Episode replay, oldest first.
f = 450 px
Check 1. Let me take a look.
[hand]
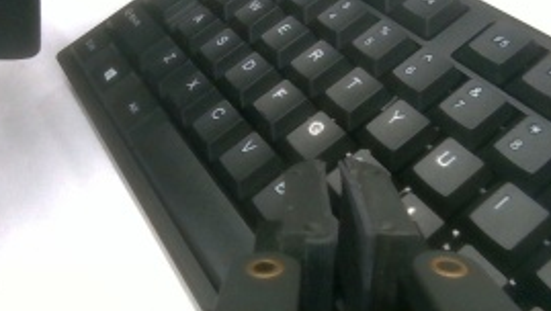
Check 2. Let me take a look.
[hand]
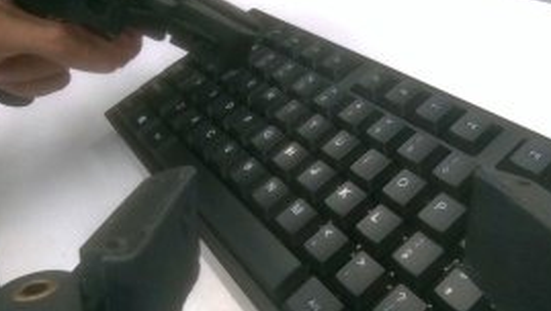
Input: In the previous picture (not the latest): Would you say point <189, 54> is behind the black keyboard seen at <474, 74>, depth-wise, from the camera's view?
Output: Yes.
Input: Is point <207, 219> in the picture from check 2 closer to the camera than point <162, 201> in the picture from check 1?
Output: No.
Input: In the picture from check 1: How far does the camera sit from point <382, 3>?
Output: 0.155 m.
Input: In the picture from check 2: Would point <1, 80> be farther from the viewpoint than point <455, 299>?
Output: Yes.
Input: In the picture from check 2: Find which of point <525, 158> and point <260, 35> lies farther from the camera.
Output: Point <260, 35>.
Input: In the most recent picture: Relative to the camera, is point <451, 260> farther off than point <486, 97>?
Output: No.
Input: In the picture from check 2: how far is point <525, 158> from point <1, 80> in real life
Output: 0.260 m.
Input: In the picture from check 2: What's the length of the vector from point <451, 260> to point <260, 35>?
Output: 0.196 m.
